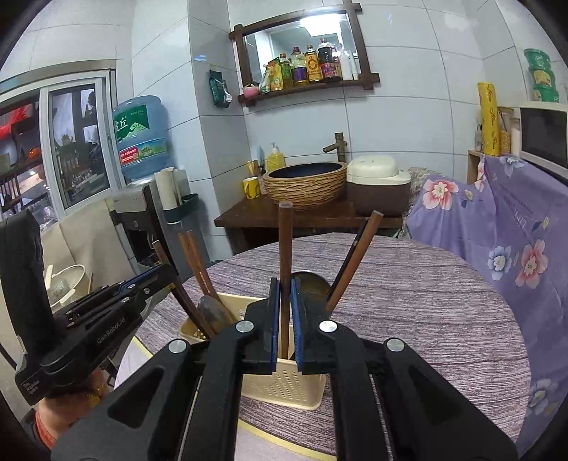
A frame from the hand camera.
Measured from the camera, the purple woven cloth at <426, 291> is 35.3 cm away.
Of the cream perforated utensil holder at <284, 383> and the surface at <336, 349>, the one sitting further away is the cream perforated utensil holder at <284, 383>.
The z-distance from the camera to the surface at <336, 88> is 93.9 cm.
